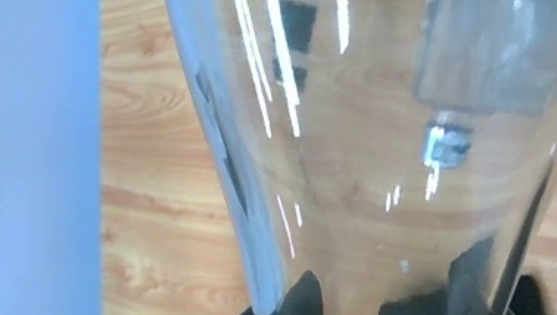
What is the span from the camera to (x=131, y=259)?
779 millimetres

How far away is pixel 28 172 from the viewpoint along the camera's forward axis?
830 millimetres

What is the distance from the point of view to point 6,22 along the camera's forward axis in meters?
0.812

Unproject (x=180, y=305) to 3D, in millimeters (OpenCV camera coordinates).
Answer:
(-102, 160, 706)

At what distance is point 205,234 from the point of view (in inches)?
26.46

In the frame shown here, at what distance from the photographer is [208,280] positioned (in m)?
0.667

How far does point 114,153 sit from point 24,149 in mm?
107

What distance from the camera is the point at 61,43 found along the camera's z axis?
852 mm

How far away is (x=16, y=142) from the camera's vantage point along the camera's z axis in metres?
0.822

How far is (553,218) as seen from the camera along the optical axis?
1.263 feet

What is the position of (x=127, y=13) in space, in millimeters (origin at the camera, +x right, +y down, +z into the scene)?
(-164, -161, 783)

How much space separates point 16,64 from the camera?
82.1 centimetres

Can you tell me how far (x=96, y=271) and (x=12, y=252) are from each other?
0.311 feet

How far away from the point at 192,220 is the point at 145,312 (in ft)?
0.491

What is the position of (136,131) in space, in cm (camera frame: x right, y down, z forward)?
(-15.4, -2.7, 76.8)
